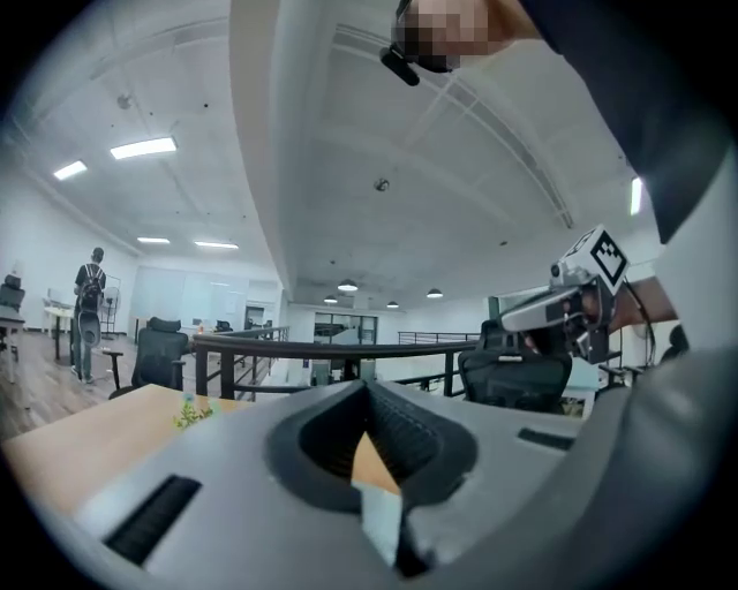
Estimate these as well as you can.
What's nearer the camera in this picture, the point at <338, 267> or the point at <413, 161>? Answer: The point at <413, 161>.
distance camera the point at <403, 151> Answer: 6.7 feet.
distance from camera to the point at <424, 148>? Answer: 6.4 feet.
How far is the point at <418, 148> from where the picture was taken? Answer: 6.4 feet.
